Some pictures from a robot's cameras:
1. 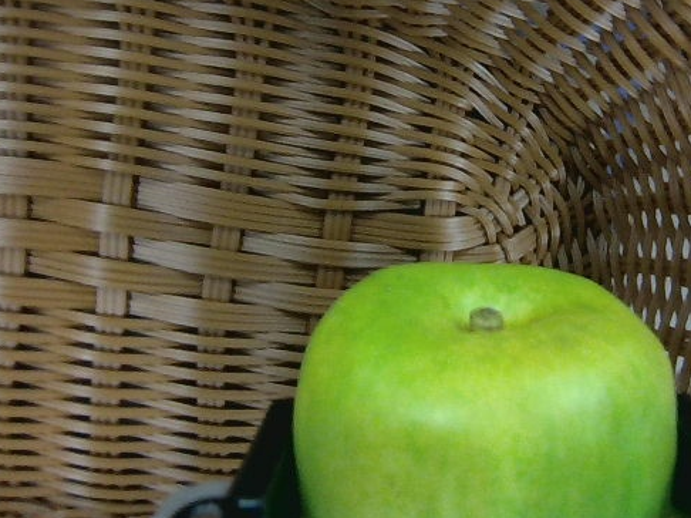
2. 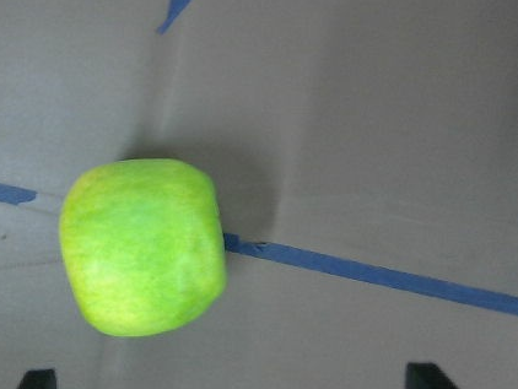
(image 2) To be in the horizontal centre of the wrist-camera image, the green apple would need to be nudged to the right.
